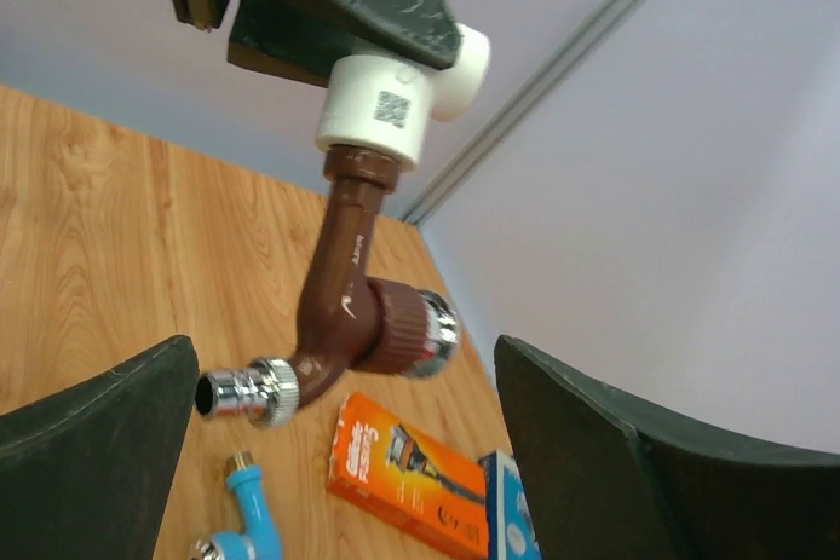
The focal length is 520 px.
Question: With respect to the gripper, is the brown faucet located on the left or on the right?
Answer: The brown faucet? right.

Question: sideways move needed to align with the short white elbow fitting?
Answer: 0.017 m to the right, approximately.

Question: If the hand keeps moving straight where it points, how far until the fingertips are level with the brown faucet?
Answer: 0.021 m from the fingertips.

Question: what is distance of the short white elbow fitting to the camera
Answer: Approximately 0.165 m.

